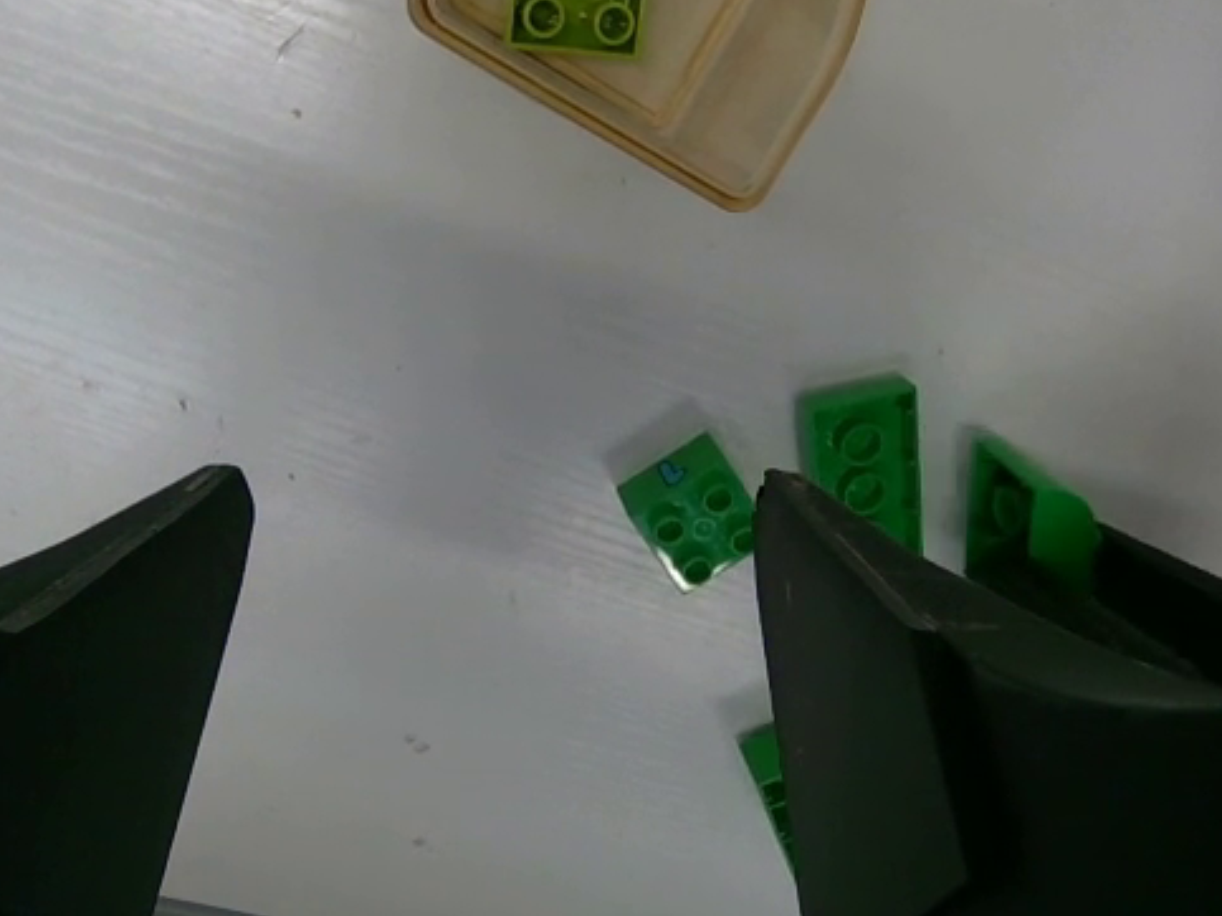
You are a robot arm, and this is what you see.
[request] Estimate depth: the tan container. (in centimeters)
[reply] 25 centimetres
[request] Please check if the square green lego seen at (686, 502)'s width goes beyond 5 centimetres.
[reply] no
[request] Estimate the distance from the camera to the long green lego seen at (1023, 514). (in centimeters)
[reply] 27 centimetres
